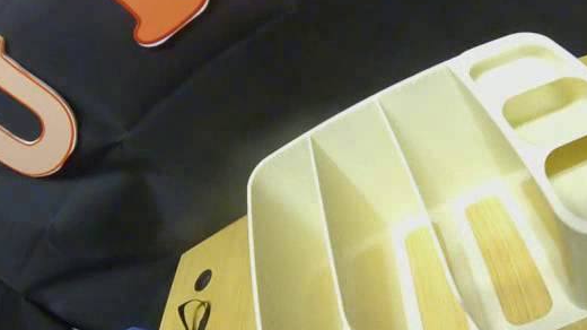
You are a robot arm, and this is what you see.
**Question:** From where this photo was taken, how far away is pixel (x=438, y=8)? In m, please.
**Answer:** 0.409 metres

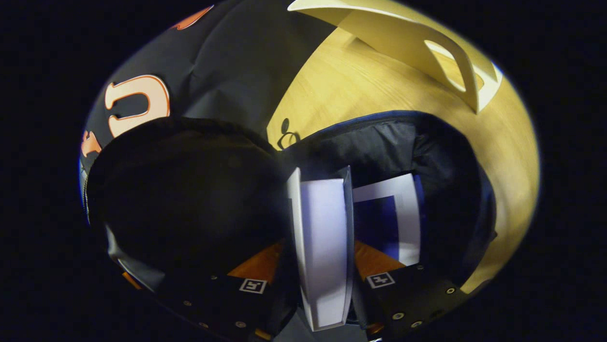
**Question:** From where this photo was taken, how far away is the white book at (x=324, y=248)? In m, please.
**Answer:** 0.088 metres

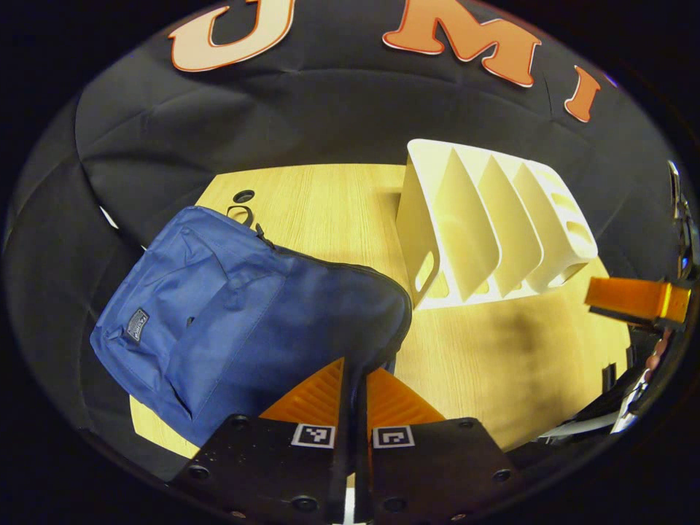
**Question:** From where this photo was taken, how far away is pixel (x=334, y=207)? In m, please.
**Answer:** 0.490 metres

